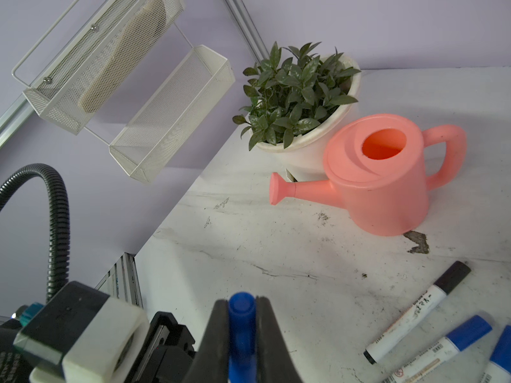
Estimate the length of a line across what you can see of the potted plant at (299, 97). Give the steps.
Actual span ≈ 14.5 cm
Edges: (270, 152), (321, 57)
Apparent span = √((321 - 270)² + (152 - 57)²) = 108 px
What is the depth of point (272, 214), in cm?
42.0
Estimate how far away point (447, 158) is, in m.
0.235
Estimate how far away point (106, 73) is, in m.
0.393
